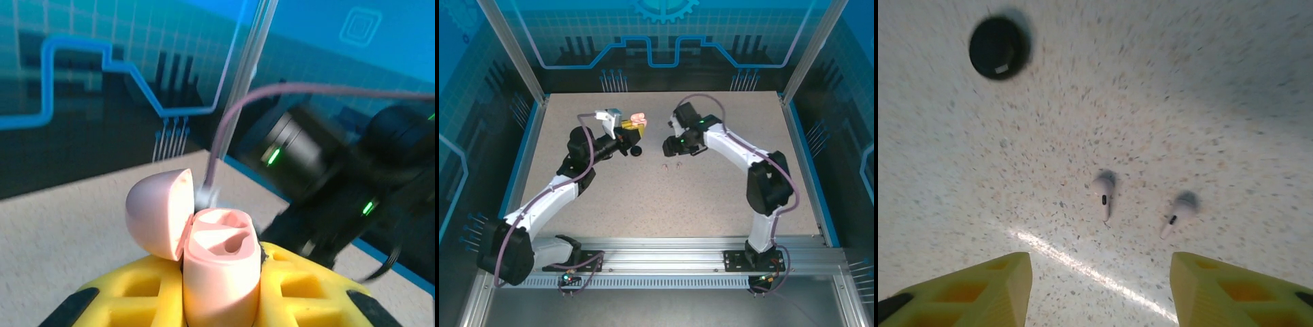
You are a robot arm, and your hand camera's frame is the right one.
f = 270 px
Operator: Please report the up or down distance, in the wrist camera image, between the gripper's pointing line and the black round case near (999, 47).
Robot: 6.4 centimetres up
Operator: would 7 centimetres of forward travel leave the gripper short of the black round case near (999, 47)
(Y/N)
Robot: Y
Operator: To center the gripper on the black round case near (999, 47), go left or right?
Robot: left
